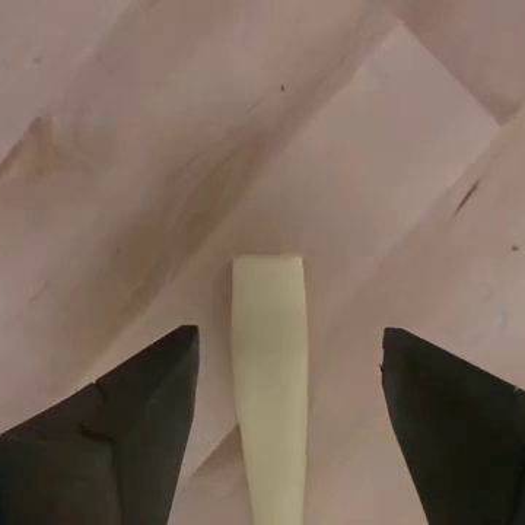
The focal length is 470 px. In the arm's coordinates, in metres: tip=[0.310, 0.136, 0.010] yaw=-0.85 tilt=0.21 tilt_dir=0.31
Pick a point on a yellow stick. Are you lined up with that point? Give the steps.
Yellow stick: pixel (270, 366)
Where the gripper would land: (285, 322)
Gap right in the picture ≈ -0.004 m
Gap up in the picture ≈ -0.012 m
Picture right, in the arm's axes = (cos(yaw), sin(yaw)) = (cos(-0.85), sin(-0.85)) = (0.660, -0.751)
Picture up, in the arm's axes = (-sin(yaw), cos(yaw)) = (0.751, 0.660)
Move = gap right * picture right + gap up * picture up = -0.004 * (0.660, -0.751) + (-0.012) * (0.751, 0.660) = (-0.012, -0.005) m
Goal = tip + move = (0.310, 0.136) + (-0.012, -0.005) = (0.298, 0.131) m
Distance to move = sqrt((-0.012)^2 + (-0.005)^2) = 0.013 m
Lined up (within 0.02 m)? 0.013 < 0.02, so yes
